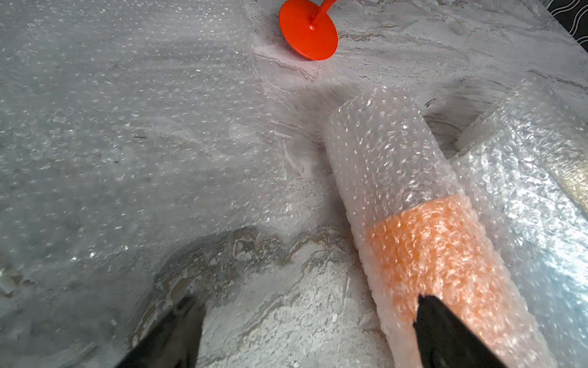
How far from the camera would you say the spot at <18, 4> is? -> 0.294 m.
the spot at <510, 25> or the spot at <274, 303> nearer to camera -> The spot at <274, 303>, I think.
The spot at <10, 228> to the spot at <526, 318>, how far? -> Roughly 0.338 m.
is the spot at <10, 228> further away than 0.15 m from cam
(Y/N) -> Y
Find the depth of the spot at <526, 318>. -> 0.174 m from the camera.
